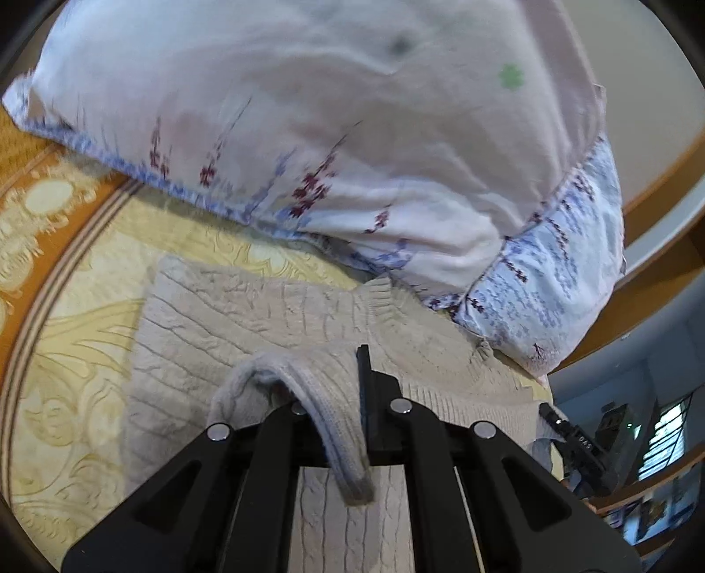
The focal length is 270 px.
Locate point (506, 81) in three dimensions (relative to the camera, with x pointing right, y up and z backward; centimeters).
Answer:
(9.9, 13.1, -11.3)

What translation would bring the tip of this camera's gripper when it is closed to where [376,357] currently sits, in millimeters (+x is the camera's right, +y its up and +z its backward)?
(19, -16, -65)

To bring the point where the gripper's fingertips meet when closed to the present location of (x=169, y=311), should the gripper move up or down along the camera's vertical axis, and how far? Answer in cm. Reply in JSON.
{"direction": "up", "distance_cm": 2.4}

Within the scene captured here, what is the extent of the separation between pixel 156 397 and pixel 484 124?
234 mm

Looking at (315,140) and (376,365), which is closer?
(315,140)

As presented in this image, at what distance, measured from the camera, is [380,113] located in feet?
0.408

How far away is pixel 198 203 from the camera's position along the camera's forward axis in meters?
0.162

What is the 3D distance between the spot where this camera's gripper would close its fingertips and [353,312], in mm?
73

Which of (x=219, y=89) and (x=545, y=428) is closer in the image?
(x=219, y=89)

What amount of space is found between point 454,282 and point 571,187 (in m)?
0.221

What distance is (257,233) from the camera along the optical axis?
0.626ft

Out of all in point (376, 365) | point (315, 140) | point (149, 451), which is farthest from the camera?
point (376, 365)

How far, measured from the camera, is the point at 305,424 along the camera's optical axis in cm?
7.7

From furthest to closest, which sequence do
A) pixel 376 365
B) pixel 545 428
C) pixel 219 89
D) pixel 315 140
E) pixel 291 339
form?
1. pixel 545 428
2. pixel 376 365
3. pixel 291 339
4. pixel 315 140
5. pixel 219 89

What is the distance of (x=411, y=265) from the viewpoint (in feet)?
0.715

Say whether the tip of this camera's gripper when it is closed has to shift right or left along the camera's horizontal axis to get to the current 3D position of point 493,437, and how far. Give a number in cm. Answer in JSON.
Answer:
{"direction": "right", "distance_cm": 4.2}

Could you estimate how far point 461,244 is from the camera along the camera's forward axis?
0.722ft

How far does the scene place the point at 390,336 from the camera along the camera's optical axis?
21.9 cm

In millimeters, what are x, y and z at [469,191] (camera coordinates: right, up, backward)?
(97, 79, -198)

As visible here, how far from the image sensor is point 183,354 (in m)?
0.102

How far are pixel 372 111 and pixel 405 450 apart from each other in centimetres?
15.3

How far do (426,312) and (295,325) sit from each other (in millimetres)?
161

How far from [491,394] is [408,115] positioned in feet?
1.055

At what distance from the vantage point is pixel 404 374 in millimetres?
209

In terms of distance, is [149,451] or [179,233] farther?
[179,233]

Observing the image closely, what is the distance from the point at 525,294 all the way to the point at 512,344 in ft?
0.266

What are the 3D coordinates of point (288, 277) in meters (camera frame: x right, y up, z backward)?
(-0.044, 0.008, -0.189)
